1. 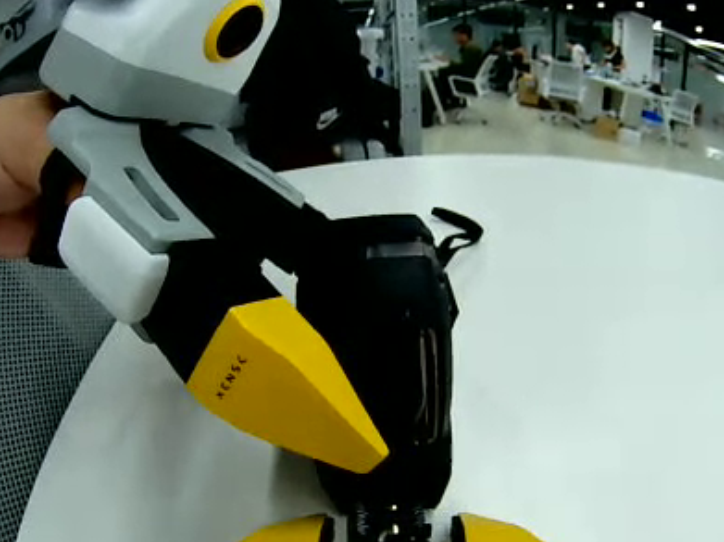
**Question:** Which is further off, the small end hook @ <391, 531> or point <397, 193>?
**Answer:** The more distant is point <397, 193>.

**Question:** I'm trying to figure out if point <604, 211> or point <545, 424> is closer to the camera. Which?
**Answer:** That's point <545, 424>.

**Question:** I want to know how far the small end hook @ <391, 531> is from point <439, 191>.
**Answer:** About 34.5 cm apart.

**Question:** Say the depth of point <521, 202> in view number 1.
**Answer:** It's about 35.9 cm away.

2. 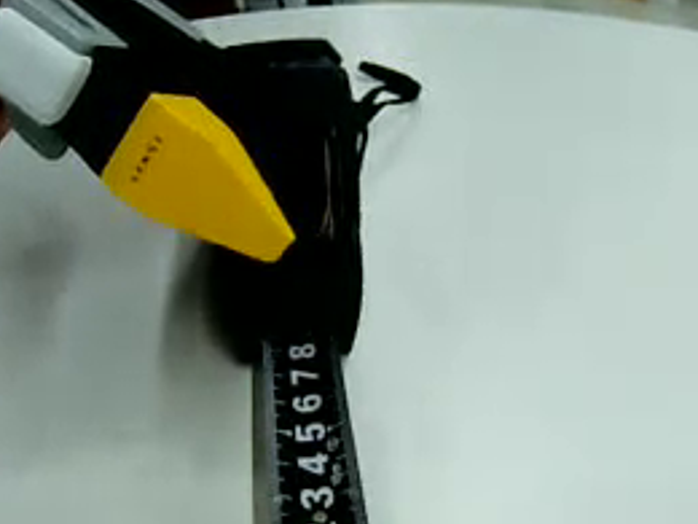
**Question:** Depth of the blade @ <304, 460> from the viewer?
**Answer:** Somewhere near 14.4 cm.

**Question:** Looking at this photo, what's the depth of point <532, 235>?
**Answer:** Looks like 24.6 cm.

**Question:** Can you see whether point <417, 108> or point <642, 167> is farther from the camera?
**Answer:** Point <417, 108> is further.

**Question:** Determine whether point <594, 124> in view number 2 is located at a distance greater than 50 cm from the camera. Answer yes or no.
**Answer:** No

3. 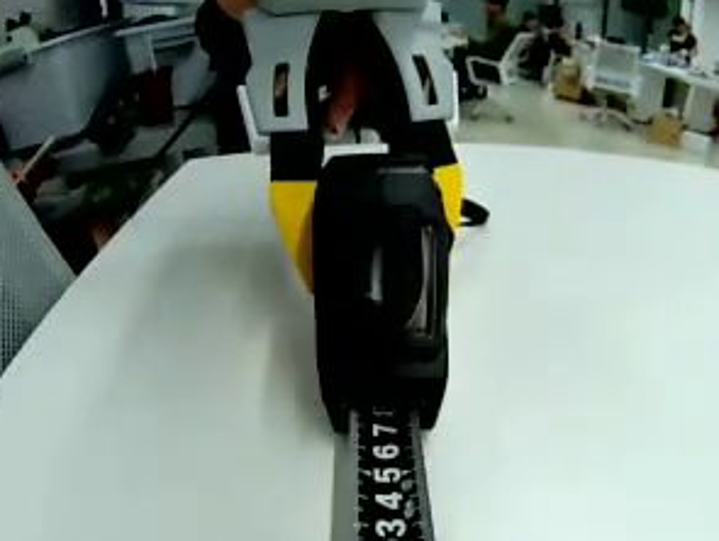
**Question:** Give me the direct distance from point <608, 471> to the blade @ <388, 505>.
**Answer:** I'd say 9.3 cm.

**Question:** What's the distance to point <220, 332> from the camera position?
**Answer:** Point <220, 332> sits about 25.7 cm away.

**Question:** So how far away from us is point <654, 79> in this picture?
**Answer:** The depth is 367.9 cm.

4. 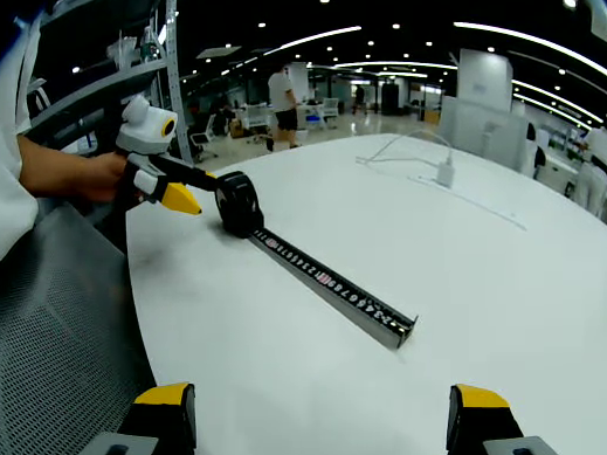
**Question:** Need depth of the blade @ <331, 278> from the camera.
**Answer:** Depth: 24.4 cm.

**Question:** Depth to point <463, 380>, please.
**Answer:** 13.1 cm, roughly.

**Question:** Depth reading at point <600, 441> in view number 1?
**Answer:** It's roughly 14.1 cm from the lens.

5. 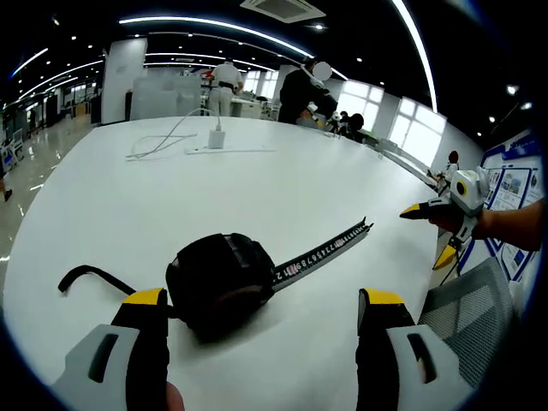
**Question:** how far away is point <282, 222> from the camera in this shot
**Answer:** The depth is 28.8 cm.

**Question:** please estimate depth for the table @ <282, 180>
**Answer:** Close to 41.6 cm.

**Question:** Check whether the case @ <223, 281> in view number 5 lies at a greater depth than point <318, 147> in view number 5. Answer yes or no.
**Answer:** No

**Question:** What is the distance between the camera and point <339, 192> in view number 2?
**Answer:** About 17.1 cm.

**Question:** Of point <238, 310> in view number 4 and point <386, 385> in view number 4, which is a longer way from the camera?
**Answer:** Point <238, 310> in view number 4 is further.

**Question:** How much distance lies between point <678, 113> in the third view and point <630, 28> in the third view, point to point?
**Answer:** Looks like 152.2 cm.

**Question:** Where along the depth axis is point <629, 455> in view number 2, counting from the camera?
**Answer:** Looks like 16.1 cm.

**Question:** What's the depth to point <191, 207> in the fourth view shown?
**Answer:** Roughly 24.2 cm.

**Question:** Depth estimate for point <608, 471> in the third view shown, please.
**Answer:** Around 16.5 cm.

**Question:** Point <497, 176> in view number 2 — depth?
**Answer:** Depth: 28.4 cm.

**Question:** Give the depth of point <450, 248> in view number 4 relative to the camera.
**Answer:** Approximately 27.0 cm.

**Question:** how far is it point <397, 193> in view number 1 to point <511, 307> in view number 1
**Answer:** It comes to 21.5 cm.

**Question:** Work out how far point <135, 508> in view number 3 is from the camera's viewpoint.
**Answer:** The depth is 15.9 cm.

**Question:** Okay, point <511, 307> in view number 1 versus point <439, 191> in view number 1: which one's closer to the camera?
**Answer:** The nearer one is point <511, 307> in view number 1.

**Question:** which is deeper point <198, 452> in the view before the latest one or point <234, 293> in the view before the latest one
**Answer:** Point <234, 293> in the view before the latest one is more distant.

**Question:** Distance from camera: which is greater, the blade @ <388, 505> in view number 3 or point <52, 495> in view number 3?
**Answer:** Point <52, 495> in view number 3 is more distant.

